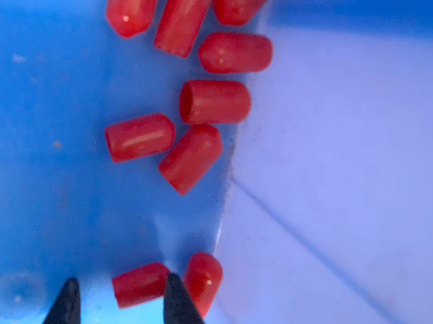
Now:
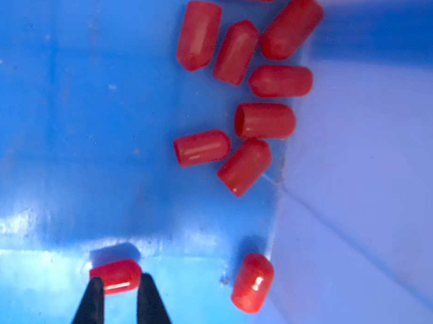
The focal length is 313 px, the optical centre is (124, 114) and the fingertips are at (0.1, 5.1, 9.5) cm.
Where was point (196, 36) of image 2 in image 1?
out of view
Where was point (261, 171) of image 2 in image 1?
[210, 163]
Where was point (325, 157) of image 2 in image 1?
[285, 147]
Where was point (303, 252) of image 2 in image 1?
[255, 255]
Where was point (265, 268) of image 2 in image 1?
[213, 271]
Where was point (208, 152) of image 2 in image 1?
[148, 142]
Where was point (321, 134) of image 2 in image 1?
[280, 117]
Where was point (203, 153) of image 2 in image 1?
[142, 145]
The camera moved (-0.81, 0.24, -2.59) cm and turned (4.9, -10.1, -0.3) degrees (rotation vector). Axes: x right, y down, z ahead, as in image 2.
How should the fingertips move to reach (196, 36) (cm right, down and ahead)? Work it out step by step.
In image 1: out of view, so can't triangulate
Depth ≈ 9.6 cm
Right of the camera ≈ 2.2 cm
Down from the camera ≈ -2.2 cm
Offset = (right, down, depth) - fingertips = (2.2, -2.2, 9.6) - (0.1, 5.1, 9.5) = (2.1, -7.3, 0.1) cm
Between the fingers? no
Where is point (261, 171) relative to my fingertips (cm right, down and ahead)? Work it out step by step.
In image 1: (210, 163)
Lens distortion: small
Without the rotation = (210, 163) rotated by (-4.9, 10.1, 0.3) degrees = (275, 196)
Parallax in y = 196 - 171 = 25 px
Pixels from centre = 196 - 114 = 82 px
Depth = (focal length · move down - pixels from centre · move ahead) / parallax = (313 · 0.24 - 82 · (-2.59)) / 25 = (75.12 - (-212.38)) / 25 = 287.5 / 25 = 11.5 cm
Right of the camera = (x - centre x) · depth / focal length = (261 - 124) · 11.5 / 313 = 5.0 cm
Down from the camera = (y - centre y) · depth / focal length = (171 - 114) · 11.5 / 313 = 2.1 cm
Offset = (right, down, depth) - fingertips = (5.0, 2.1, 11.5) - (0.1, 5.1, 9.5) = (4.9, -3.0, 2.0) cm
Between the fingers? no
